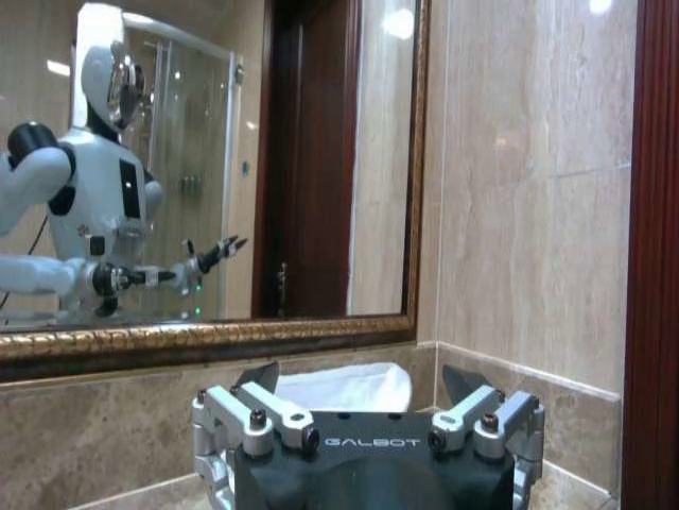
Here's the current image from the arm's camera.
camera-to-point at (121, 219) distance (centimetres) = 89.7
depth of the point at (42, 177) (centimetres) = 78.5
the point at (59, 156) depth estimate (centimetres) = 80.2
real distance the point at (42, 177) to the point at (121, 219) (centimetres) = 16.9
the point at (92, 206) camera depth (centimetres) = 86.9
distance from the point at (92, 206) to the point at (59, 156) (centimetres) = 10.9
